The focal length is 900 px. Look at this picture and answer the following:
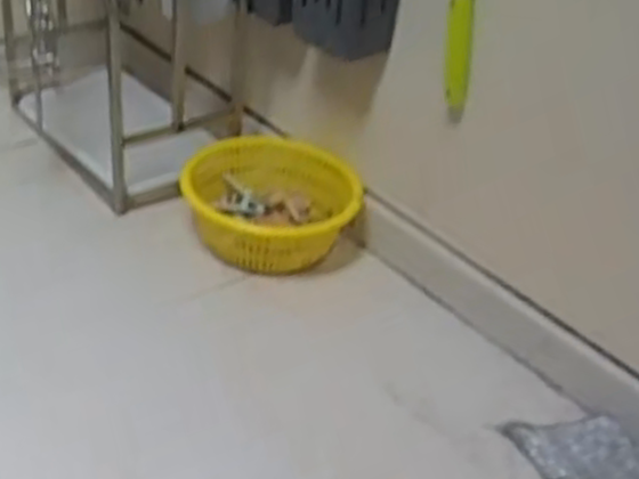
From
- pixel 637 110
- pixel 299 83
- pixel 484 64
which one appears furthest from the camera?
pixel 299 83

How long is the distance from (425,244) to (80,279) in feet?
1.132

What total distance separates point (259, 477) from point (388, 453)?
105 mm

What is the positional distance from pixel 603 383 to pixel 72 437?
1.454ft

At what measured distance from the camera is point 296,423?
2.369ft

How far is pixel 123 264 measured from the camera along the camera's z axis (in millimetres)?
895

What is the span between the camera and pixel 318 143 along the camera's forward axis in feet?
3.297

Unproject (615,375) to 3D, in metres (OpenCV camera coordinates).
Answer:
(0.243, 0.114, 0.785)

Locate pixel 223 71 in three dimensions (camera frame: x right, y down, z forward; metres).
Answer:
(-0.116, -0.201, 1.075)

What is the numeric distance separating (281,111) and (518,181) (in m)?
0.318

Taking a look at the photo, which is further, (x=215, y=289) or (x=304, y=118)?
(x=304, y=118)

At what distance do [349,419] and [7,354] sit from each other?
0.304m

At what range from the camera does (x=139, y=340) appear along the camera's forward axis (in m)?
0.790

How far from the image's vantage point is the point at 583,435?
772 mm

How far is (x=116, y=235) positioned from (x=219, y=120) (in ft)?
0.693

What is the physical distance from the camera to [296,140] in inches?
40.15

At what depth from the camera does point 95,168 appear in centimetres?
99.8

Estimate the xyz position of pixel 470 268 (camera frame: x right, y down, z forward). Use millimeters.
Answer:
(140, 28, 877)

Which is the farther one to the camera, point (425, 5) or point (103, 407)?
point (425, 5)

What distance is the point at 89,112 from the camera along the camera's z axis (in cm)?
111.5

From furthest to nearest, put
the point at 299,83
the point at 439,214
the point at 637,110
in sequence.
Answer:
the point at 299,83, the point at 439,214, the point at 637,110

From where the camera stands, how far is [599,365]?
79.3cm

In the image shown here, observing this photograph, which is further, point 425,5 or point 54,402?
point 425,5
